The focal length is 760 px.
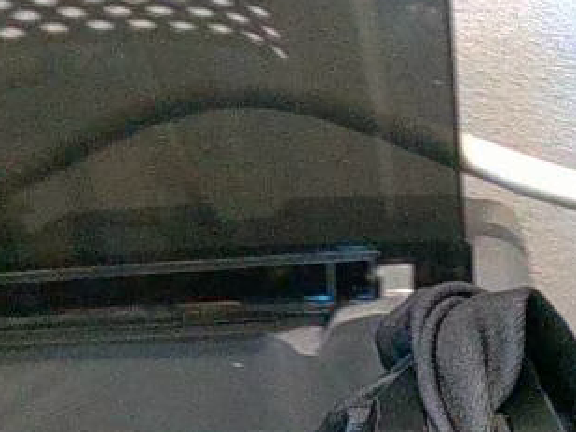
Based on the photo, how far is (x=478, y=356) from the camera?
0.090 meters

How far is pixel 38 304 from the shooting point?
0.394m

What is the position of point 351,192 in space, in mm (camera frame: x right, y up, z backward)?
(30, 11, -353)

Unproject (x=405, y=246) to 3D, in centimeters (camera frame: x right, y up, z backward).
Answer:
(5.5, -1.4, -34.8)

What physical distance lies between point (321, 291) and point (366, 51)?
0.361ft

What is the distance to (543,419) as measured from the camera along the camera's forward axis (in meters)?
0.082

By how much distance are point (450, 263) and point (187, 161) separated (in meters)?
0.136

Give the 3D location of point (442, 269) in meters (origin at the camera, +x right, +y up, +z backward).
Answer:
(0.073, -0.025, -0.347)

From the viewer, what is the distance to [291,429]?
0.360 metres

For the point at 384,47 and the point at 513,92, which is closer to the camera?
the point at 384,47

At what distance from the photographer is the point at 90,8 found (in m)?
0.359

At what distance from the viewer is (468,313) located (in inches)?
3.83

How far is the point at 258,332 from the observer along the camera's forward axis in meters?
0.349

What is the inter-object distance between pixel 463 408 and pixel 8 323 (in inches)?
14.13

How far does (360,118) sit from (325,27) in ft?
0.137

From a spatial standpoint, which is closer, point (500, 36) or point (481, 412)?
point (481, 412)

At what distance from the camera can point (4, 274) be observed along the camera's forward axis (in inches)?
15.85

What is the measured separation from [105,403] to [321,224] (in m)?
0.147

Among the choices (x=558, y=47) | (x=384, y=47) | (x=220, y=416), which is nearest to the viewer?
(x=384, y=47)

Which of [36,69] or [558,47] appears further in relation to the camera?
[558,47]

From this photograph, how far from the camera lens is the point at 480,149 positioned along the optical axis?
1.070 feet

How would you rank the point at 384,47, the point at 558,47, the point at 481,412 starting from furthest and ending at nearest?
the point at 558,47 → the point at 384,47 → the point at 481,412

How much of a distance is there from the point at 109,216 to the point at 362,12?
167mm
